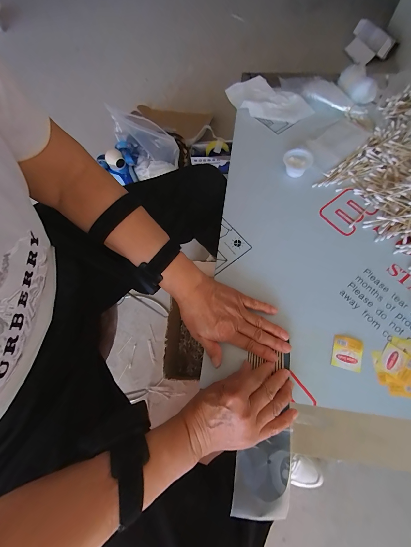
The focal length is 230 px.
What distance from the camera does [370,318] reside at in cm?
33.5

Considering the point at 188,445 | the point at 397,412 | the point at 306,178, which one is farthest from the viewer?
the point at 306,178

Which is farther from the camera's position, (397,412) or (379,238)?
(379,238)

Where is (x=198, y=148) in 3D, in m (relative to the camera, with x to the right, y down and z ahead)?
(-0.029, -0.532, 0.970)

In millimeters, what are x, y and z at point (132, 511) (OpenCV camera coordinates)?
(-68, 223, 224)

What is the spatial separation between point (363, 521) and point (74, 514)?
785 mm

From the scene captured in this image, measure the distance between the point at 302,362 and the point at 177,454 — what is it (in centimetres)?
19.4

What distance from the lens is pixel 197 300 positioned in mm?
325

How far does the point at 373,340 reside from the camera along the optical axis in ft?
1.062

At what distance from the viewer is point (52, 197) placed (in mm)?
273

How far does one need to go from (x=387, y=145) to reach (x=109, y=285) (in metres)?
0.570

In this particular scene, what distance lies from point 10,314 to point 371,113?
67.9 centimetres

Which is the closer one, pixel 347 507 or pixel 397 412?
pixel 397 412

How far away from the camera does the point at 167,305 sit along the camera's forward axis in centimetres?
84.6

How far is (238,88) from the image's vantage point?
1.761 feet

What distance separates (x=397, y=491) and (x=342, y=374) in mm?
579

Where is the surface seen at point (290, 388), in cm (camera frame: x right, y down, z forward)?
(11.3, 15.3, 30.4)

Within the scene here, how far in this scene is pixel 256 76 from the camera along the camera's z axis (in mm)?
523

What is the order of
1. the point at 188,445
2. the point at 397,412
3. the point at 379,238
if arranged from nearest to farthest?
the point at 188,445 → the point at 397,412 → the point at 379,238

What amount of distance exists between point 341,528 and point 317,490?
0.310 feet

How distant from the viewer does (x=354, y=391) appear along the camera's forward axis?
304mm

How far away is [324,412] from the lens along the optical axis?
30.2 centimetres
